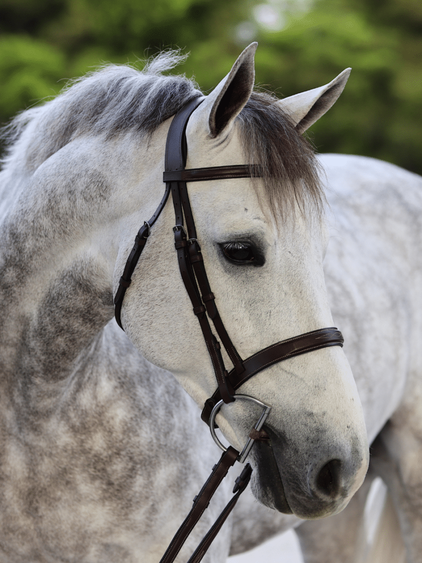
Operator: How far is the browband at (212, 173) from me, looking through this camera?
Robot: about 109.0 cm
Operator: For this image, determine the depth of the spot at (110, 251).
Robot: about 116.6 cm
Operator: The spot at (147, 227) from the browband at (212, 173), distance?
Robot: about 11.3 cm
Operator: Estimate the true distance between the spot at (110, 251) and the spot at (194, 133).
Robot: about 20.7 cm
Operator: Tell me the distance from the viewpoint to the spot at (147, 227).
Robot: about 110.7 cm
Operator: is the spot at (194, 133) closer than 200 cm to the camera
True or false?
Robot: true
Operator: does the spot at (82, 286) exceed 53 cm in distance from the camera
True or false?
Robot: true
